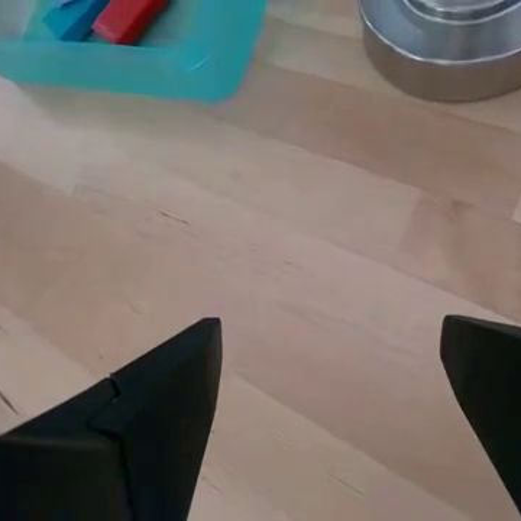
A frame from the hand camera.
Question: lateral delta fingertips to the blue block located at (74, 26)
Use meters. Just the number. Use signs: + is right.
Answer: -0.185

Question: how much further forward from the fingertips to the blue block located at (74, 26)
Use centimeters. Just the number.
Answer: 31.7

